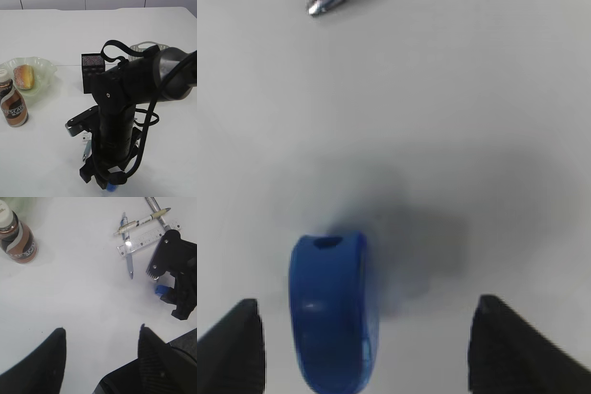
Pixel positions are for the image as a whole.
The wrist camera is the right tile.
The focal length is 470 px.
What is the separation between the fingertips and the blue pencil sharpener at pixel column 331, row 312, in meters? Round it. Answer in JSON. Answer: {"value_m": 0.01}
